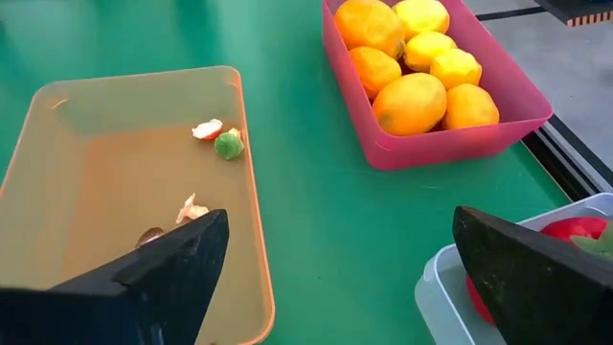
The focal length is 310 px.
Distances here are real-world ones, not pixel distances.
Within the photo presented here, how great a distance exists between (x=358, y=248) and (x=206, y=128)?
0.199 m

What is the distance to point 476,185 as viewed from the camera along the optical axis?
1.083 ft

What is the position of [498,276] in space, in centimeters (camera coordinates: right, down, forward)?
(5.2, 2.8, 8.4)

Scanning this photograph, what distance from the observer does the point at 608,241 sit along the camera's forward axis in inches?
9.14

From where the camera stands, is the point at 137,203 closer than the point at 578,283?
No

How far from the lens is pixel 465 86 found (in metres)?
0.337

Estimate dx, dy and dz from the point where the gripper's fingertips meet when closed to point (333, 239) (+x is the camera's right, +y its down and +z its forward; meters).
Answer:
(0.016, 0.043, 0.179)

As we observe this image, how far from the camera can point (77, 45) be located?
0.422 meters

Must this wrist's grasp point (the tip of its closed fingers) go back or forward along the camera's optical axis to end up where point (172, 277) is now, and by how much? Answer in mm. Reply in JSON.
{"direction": "back", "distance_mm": 37}

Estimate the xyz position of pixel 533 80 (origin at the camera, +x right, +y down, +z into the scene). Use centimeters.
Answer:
(131.3, -52.9, 176.5)

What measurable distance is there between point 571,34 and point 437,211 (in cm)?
256.4

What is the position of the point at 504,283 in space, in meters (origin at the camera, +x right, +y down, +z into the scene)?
(0.053, 0.029, 0.082)

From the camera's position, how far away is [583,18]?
6.900ft

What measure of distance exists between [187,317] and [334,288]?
202 mm

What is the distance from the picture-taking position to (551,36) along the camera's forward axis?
201.0 cm

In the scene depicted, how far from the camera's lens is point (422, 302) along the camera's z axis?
0.250 meters

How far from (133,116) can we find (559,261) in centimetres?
36.3

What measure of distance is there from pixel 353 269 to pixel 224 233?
195 mm

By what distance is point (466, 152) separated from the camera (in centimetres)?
33.0

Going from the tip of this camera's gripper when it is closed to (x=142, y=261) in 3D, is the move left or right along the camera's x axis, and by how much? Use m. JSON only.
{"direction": "left", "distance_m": 0.047}

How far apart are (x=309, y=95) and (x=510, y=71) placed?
0.230 metres

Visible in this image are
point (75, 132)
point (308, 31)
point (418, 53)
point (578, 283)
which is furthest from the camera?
point (308, 31)

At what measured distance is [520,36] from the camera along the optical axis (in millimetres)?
1993

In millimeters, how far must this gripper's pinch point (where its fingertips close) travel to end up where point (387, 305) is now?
185

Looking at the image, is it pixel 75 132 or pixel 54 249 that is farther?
pixel 75 132

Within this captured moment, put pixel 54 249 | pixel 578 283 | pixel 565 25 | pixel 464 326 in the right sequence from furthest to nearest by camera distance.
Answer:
1. pixel 565 25
2. pixel 54 249
3. pixel 464 326
4. pixel 578 283

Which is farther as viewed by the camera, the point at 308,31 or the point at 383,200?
the point at 308,31
